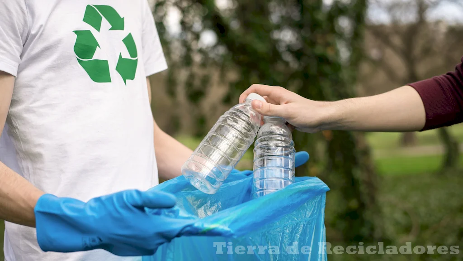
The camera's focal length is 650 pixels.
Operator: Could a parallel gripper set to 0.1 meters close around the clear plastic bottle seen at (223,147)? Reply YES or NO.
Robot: YES
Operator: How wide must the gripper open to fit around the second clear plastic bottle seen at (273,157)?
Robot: around 0.068 meters
